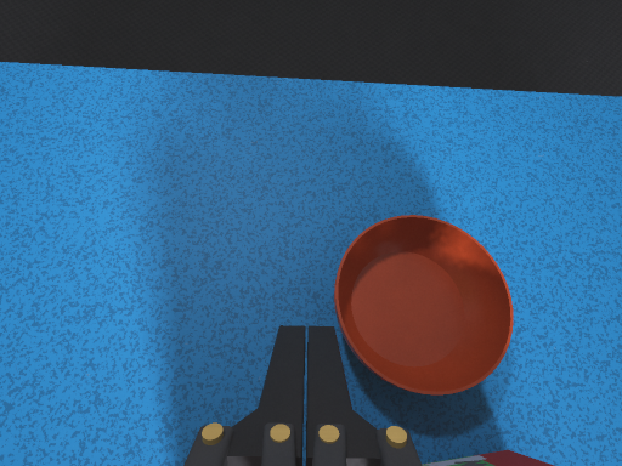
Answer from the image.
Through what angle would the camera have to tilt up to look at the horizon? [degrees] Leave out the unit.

67

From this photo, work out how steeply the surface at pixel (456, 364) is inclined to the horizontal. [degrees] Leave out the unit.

51

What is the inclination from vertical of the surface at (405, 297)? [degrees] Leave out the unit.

90

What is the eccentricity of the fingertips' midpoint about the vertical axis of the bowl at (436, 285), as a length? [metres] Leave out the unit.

0.06

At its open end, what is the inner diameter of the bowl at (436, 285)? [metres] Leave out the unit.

0.08

